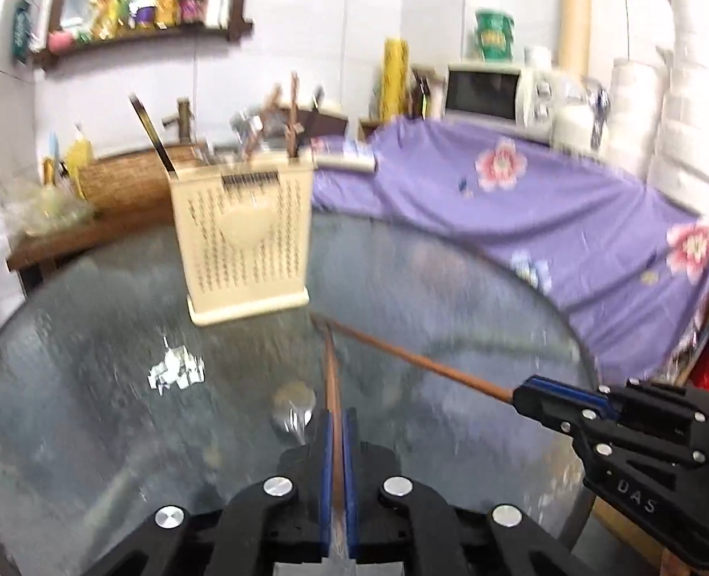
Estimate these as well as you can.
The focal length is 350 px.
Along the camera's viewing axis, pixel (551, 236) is 75.6 cm out.
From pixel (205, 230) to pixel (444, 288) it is 30.5 cm.
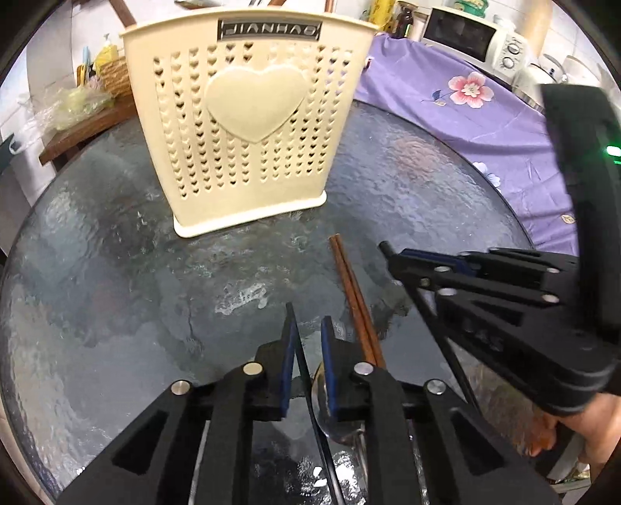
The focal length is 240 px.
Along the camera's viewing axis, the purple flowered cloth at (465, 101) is 52.0 cm out.
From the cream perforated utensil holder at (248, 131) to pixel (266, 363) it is 12.4 cm.
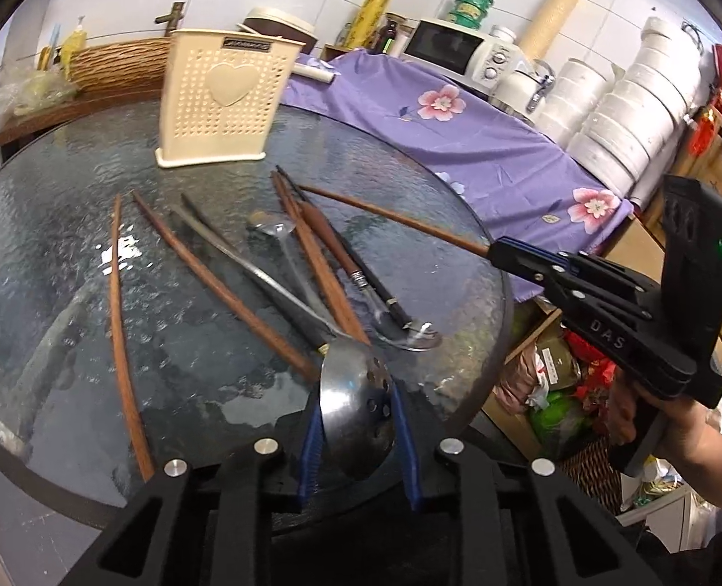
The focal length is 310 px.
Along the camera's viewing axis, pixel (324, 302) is 20.7 cm out.
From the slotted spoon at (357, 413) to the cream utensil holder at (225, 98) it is 32.4 cm.
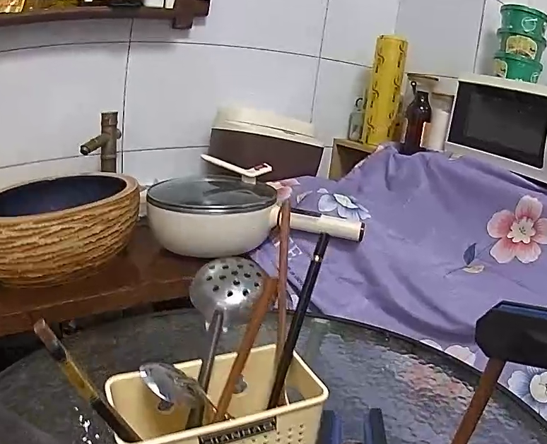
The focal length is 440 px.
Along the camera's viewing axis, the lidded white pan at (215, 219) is 82.8 cm out.
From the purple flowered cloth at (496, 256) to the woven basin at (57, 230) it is 89.0 cm.
